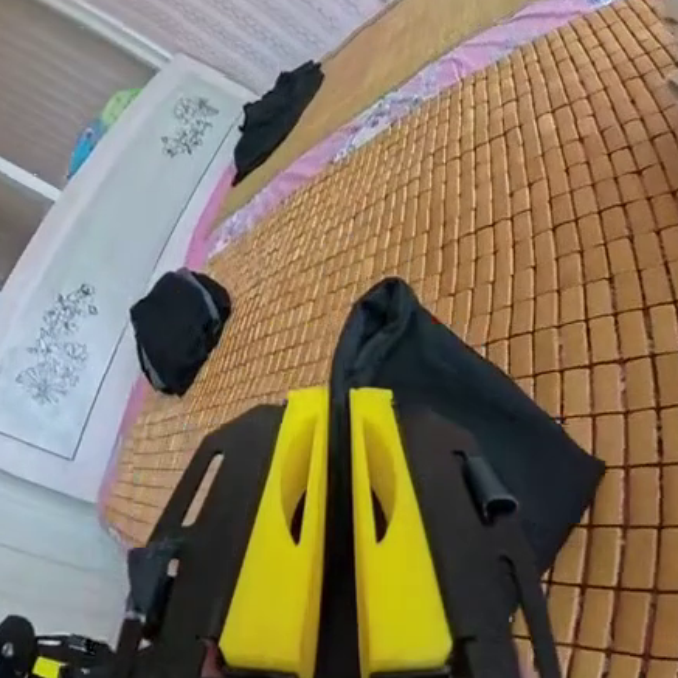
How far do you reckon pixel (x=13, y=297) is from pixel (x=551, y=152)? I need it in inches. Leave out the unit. 69.5
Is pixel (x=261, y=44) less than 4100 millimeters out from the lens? yes
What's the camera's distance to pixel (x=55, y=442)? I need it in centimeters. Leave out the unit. 135.8
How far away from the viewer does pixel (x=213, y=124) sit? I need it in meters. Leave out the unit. 2.040
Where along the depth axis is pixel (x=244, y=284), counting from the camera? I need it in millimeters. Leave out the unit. 1144
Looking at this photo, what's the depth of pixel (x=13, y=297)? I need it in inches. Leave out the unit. 55.0
